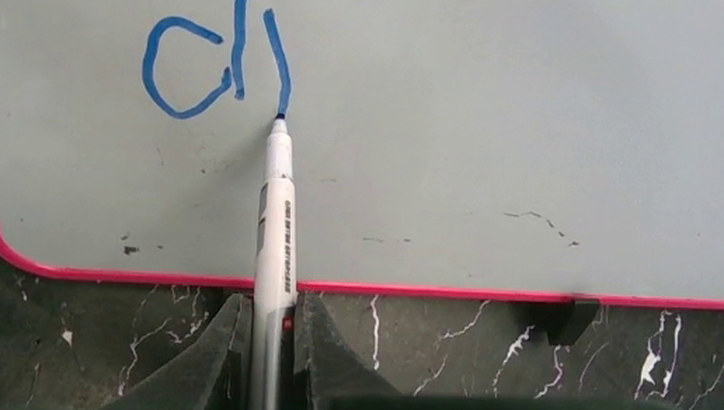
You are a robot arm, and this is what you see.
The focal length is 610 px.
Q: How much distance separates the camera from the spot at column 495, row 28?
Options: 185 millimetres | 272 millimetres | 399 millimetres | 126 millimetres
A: 185 millimetres
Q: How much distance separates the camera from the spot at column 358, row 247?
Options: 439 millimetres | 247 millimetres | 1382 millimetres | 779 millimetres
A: 247 millimetres
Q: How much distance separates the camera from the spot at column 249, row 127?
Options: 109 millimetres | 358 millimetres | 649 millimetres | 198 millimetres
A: 198 millimetres
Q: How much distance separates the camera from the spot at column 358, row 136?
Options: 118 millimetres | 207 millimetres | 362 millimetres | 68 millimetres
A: 207 millimetres
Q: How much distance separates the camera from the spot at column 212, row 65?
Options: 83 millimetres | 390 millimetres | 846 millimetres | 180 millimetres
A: 180 millimetres
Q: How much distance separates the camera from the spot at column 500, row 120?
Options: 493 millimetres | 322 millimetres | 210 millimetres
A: 210 millimetres
